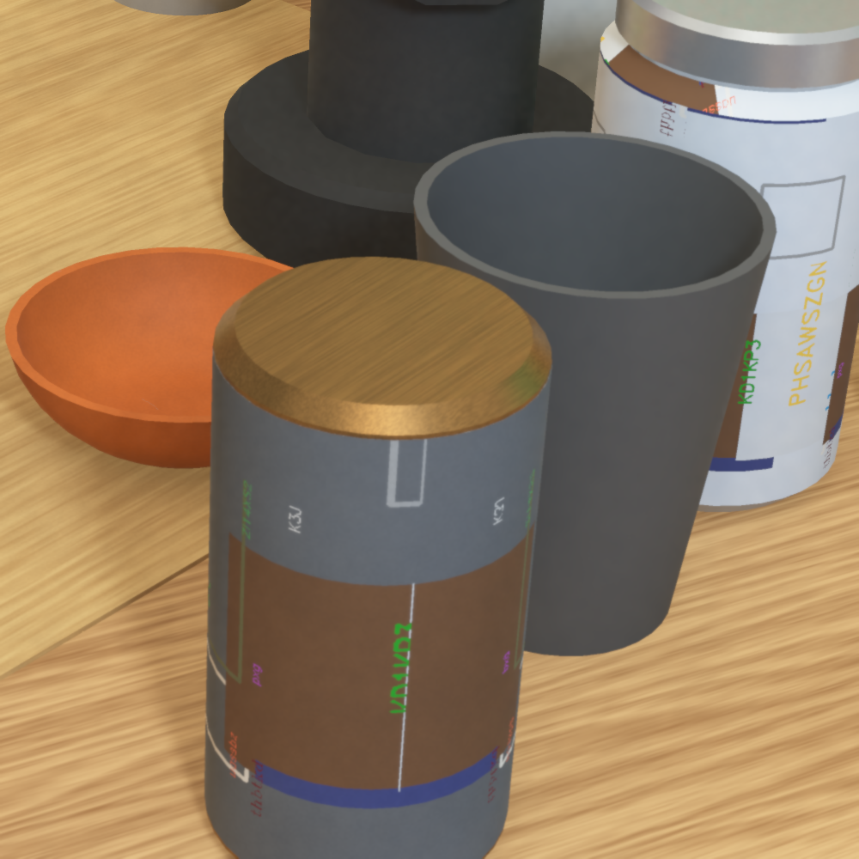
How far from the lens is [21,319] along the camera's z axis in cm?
68.0

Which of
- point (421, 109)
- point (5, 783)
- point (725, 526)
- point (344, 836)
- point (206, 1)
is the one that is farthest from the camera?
point (206, 1)

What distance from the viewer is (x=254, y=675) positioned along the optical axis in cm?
51.5

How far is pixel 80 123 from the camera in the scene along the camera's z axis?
847 mm

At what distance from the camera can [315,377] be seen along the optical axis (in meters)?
0.483

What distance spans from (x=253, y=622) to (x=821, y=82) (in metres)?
0.202

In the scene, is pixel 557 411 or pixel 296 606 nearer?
pixel 296 606

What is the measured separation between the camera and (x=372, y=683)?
0.505m

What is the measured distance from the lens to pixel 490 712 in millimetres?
525

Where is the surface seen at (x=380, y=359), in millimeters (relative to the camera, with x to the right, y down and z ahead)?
(-9, -13, 490)

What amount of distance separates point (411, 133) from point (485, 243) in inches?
5.46

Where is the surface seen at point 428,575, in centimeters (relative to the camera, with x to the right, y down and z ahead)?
(0.0, 2.8, 49.4)

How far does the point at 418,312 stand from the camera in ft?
1.663

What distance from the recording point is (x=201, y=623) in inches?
24.43

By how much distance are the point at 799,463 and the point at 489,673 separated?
0.177 metres

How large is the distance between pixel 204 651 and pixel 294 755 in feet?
0.319
